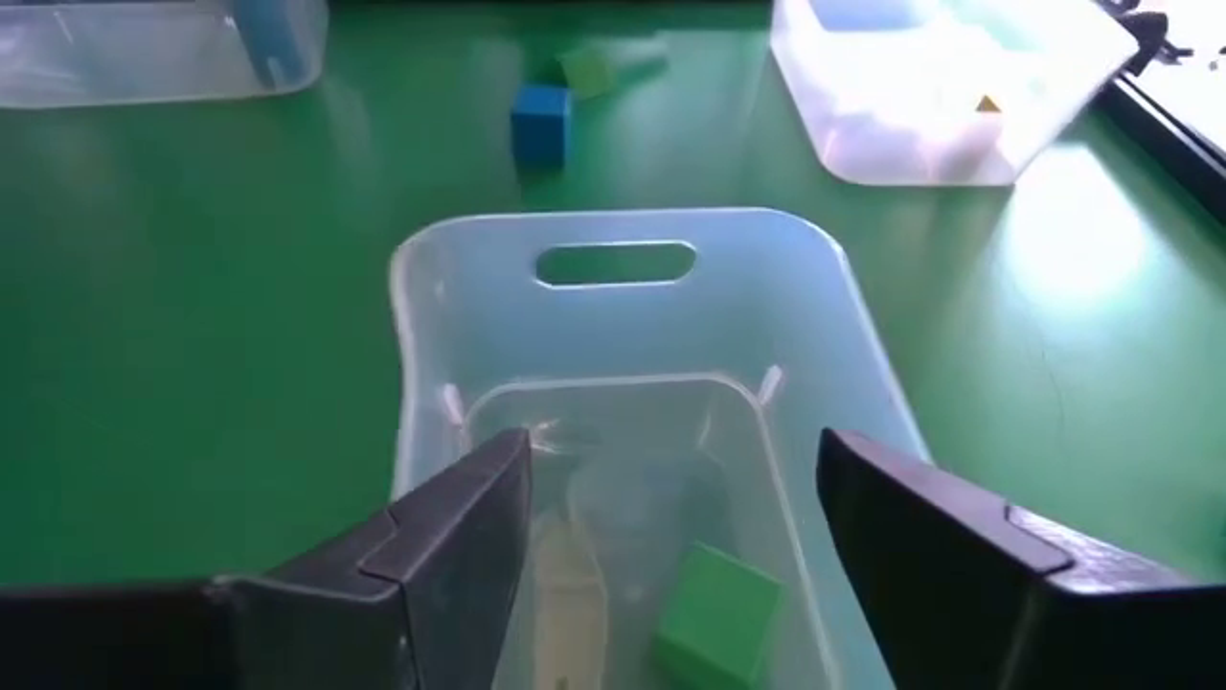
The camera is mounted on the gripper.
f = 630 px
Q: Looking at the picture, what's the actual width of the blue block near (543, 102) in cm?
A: 3.1 cm
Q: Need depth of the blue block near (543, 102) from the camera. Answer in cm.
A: 32.9 cm
